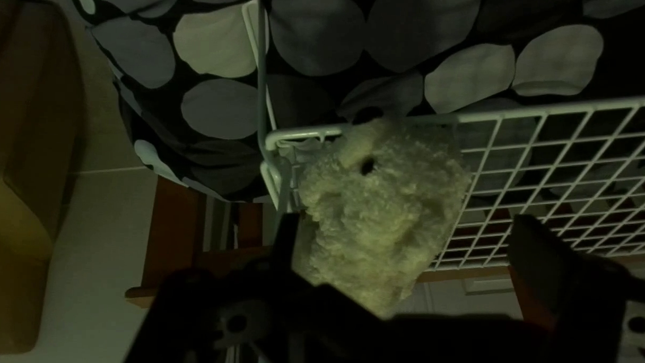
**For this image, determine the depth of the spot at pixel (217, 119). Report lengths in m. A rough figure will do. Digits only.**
0.45

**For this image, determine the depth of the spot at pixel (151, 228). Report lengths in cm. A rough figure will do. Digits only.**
62

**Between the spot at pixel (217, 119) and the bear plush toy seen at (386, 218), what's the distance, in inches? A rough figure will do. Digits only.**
13

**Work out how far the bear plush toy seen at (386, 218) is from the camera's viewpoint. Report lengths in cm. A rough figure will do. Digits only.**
18

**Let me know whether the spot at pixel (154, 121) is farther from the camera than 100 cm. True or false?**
False

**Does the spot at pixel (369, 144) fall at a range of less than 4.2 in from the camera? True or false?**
False

